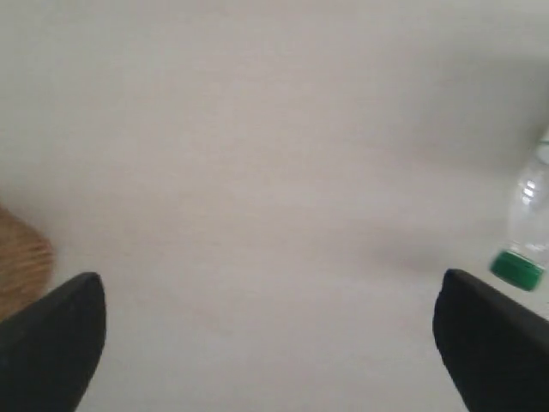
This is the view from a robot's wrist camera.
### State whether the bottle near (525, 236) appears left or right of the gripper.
Right

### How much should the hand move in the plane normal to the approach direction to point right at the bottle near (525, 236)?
0.200 m to the right / 0.080 m down

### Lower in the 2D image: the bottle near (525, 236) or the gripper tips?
The gripper tips

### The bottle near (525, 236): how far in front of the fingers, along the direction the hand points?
0.196 m

